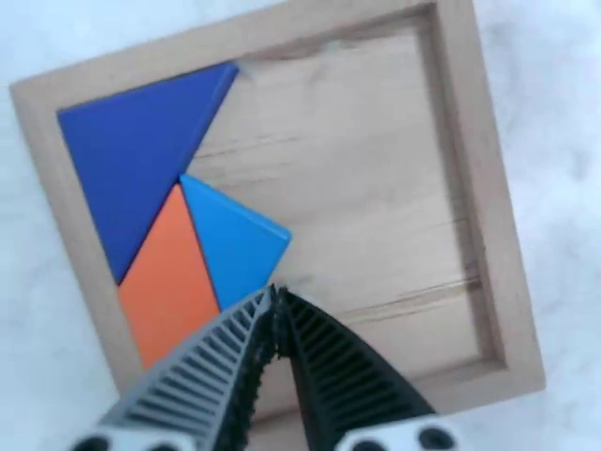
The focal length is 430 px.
Query: I'd like the distance from the camera to the surface at <189, 197>.
Result: Estimated at 10.2 centimetres.
Query: So how far away from us is the light blue triangle at <235, 243> in this picture?
Result: Depth: 10.5 centimetres.
Query: distance from camera to the surface at <103, 161>?
Result: About 10.0 centimetres from the camera.
Query: Judge whether the square wooden tray at <474, 187> lies more than 20 centimetres away from the camera.
Result: No
Query: Which is further off, the large dark blue triangle at <132, 154> or the surface at <553, 356>?
Result: That's the surface at <553, 356>.
Query: Find the distance between the light blue triangle at <235, 243> and the large dark blue triangle at <132, 154>.
Result: That's roughly 3.2 centimetres.
Query: How far is the surface at <166, 177> from me, looking through this camera?
Result: The camera is 10.1 centimetres from the surface at <166, 177>.
